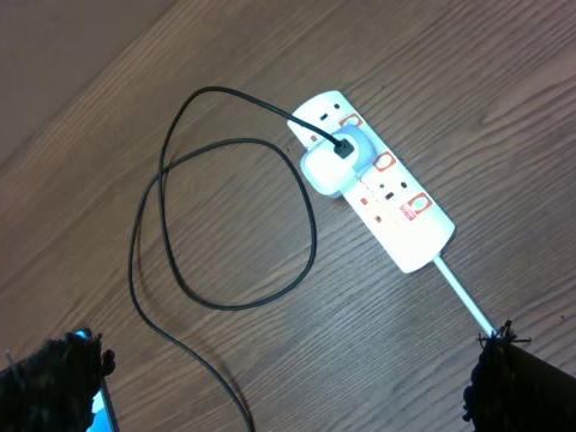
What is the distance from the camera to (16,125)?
552 millimetres

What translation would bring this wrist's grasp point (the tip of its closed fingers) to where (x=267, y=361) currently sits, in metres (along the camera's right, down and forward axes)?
(-0.023, 0.124, 0.330)

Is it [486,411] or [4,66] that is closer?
[486,411]

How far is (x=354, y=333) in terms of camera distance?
15.71 inches

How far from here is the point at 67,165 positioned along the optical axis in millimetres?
551

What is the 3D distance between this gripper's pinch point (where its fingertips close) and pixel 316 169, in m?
0.289

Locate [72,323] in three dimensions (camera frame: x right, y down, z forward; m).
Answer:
(-0.285, 0.142, 0.515)

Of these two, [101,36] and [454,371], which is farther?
[101,36]

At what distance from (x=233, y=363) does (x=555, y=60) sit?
17.83 inches

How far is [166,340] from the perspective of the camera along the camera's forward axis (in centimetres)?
46.7

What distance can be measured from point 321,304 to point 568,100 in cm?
31.1

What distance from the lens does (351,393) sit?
0.394m

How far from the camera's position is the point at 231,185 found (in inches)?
18.29

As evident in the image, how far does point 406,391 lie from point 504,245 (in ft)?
0.556

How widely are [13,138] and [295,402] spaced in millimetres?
537

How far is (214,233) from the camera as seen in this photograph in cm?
46.4

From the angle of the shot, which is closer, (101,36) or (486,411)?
(486,411)

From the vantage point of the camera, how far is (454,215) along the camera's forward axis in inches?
15.01

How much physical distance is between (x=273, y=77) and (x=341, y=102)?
0.337ft

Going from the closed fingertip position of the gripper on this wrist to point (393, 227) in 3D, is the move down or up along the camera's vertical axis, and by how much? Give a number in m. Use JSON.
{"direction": "up", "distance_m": 0.023}

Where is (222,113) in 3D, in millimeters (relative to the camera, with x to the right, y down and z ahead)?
(-80, -126, 480)

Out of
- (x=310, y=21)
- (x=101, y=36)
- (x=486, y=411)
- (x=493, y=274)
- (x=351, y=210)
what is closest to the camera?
(x=486, y=411)

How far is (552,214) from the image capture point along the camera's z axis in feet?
1.164

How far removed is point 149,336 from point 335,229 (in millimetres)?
263

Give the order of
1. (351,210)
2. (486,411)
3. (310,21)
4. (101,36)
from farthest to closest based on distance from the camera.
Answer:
(101,36) > (310,21) > (351,210) > (486,411)

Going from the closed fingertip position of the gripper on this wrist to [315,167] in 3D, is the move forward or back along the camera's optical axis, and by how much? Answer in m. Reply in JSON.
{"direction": "forward", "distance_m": 0.277}

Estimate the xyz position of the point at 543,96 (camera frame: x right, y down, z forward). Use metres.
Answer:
(0.245, -0.115, 0.369)
